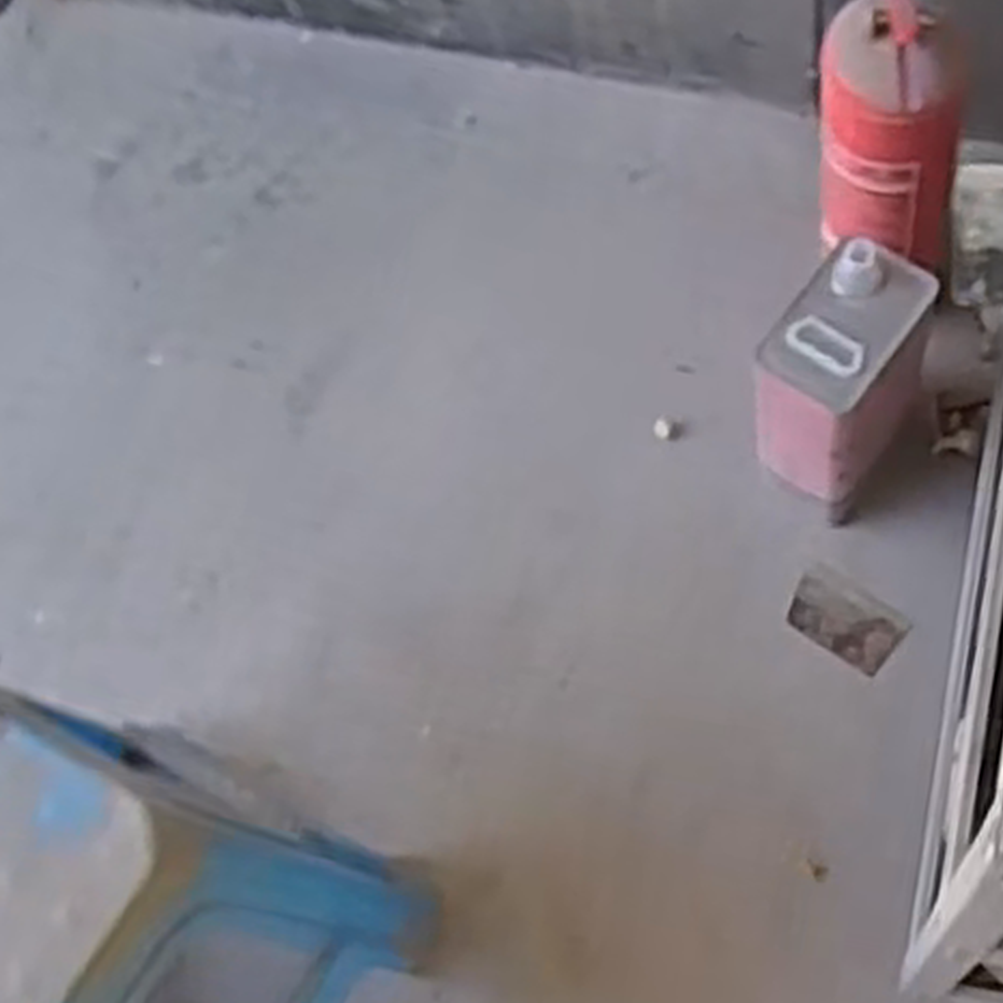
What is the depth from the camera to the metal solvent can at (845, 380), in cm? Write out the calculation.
Edges: (908, 261), (774, 475)
Physical span across the line of sight ≈ 24.4 cm
Apparent span = √((908 − 774)² + (475 − 261)²) = 252 px
Focal length ≈ 1490 px
Distance = focal length × physical span / apparent span = 1490 × 24.4 / 252 = 144.3 cm
